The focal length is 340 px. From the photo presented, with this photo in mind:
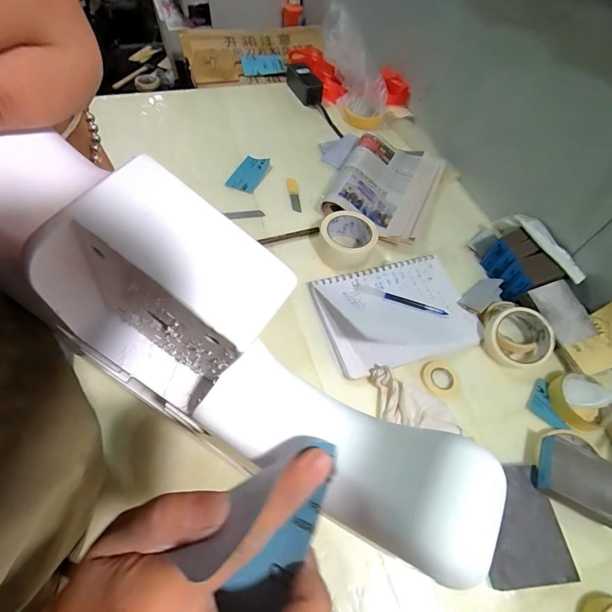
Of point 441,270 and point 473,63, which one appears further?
point 473,63

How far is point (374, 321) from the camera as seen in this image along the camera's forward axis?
53.3cm

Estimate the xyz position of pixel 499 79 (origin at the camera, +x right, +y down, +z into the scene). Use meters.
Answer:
(0.443, -0.520, 0.773)

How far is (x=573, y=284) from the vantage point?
0.539 m

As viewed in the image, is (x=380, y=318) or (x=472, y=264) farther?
(x=472, y=264)

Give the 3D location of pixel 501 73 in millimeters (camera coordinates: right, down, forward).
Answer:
(435, -517, 749)

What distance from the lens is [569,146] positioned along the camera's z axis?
1.818ft

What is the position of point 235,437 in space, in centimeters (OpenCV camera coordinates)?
(-3.0, 5.6, 14.3)

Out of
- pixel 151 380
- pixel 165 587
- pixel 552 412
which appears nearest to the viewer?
pixel 165 587

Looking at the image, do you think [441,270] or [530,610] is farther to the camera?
[441,270]

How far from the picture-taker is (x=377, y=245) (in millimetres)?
618

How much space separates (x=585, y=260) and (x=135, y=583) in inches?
26.88

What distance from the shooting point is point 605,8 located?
18.59 inches

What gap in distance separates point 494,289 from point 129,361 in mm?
587

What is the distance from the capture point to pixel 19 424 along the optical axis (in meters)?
0.169

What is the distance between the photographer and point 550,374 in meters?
0.504

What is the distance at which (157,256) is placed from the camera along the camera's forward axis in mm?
83

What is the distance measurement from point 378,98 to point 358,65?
0.356 ft

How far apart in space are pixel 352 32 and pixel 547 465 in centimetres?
93.6

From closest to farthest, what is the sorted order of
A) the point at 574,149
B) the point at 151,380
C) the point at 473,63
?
the point at 151,380 < the point at 574,149 < the point at 473,63

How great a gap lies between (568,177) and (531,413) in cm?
41.9

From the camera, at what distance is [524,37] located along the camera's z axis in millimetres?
629

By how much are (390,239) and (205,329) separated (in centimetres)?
58.1
